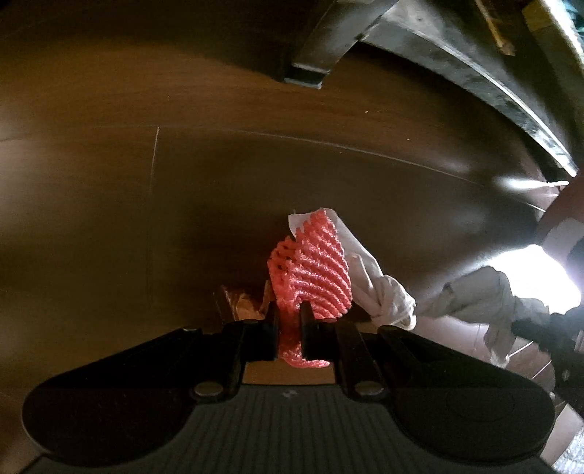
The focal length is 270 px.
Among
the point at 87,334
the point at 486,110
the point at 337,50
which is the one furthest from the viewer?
the point at 486,110

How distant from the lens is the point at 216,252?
0.209m

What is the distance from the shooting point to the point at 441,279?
268 mm

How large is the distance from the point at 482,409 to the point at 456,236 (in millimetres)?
273

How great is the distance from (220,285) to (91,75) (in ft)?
0.749

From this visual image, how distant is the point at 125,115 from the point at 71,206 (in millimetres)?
88

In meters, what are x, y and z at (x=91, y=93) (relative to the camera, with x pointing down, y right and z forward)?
(-0.131, -0.171, 0.166)

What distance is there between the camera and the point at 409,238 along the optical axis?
0.251m

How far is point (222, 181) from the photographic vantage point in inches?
8.06

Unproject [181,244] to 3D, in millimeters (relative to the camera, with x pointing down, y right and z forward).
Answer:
(1, -82, 202)

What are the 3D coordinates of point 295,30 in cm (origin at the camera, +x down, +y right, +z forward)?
(-20.2, 0.8, 20.2)

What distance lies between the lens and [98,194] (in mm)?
180

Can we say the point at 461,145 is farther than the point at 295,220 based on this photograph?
Yes

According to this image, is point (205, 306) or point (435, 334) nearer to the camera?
point (205, 306)

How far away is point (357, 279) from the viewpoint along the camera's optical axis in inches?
8.55

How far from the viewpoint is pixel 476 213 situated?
273 mm

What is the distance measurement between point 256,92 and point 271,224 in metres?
0.112

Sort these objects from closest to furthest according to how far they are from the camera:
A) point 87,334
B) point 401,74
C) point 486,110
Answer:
point 87,334 → point 401,74 → point 486,110

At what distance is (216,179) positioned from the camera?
0.667 ft

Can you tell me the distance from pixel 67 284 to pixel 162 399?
0.205m

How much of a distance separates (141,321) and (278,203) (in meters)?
0.152

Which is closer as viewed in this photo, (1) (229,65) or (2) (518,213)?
(1) (229,65)

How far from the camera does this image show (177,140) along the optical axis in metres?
0.192
